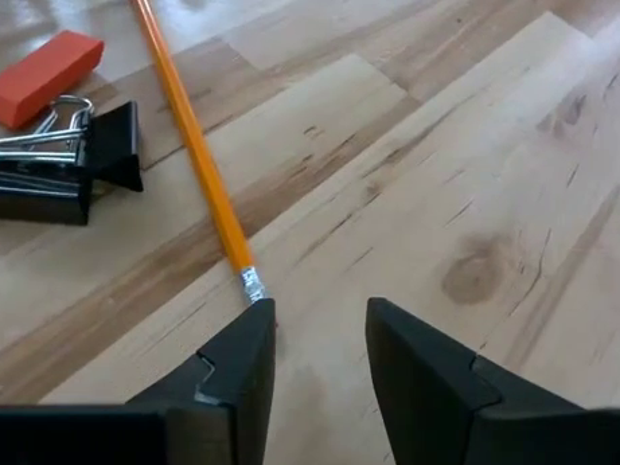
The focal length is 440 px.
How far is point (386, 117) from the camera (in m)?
0.190
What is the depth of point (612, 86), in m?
0.244
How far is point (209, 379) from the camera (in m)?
0.065
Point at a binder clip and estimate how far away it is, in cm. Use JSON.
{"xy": [27, 183], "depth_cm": 13.0}
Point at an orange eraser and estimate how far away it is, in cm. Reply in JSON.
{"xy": [15, 94], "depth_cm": 14.7}
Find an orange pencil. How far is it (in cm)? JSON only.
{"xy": [230, 233], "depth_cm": 14.4}
